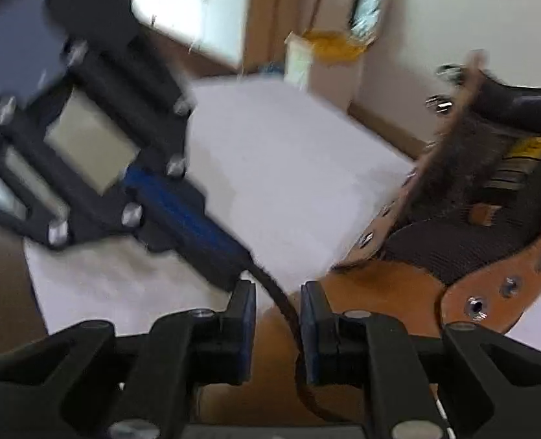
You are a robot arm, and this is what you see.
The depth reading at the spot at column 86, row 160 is 18 inches.
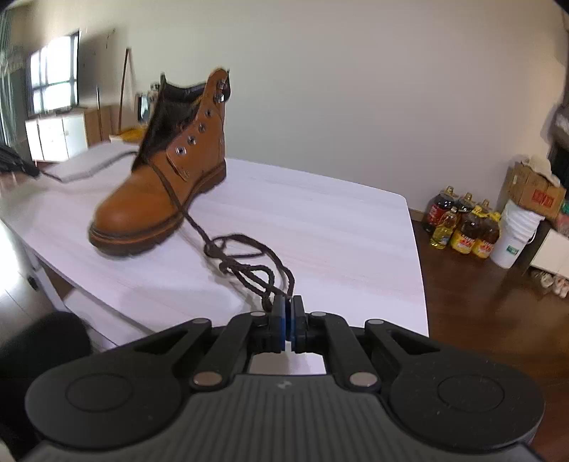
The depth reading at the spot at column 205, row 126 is 12 inches.
